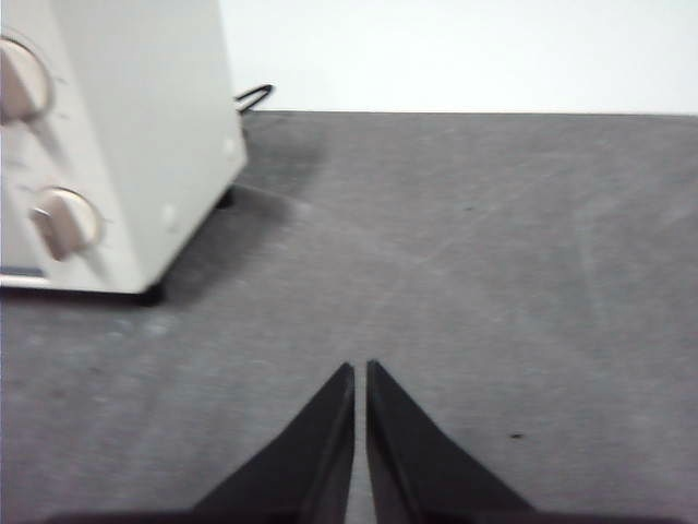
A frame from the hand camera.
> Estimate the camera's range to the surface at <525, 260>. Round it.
Approximately 37 cm.
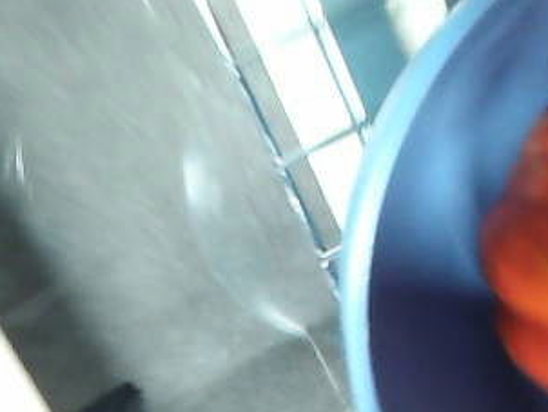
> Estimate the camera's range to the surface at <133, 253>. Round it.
Approximately 24 cm.
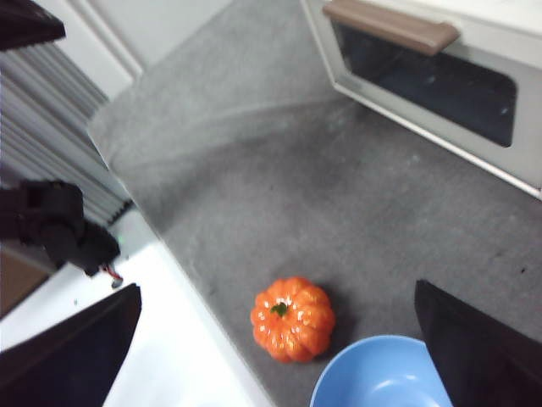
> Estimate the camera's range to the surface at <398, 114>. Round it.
Approximately 47 cm.
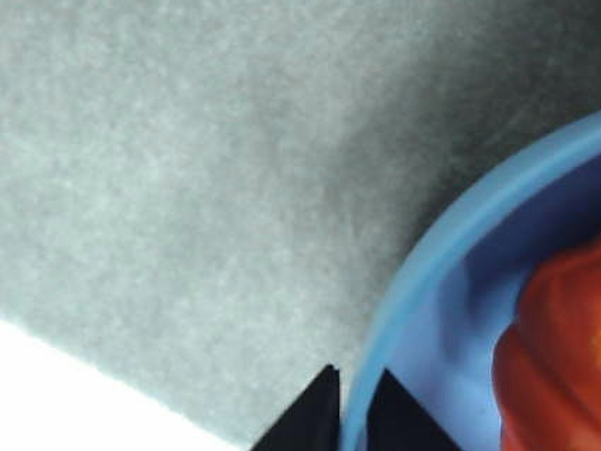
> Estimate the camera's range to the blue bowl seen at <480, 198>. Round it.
Approximately 9 cm.
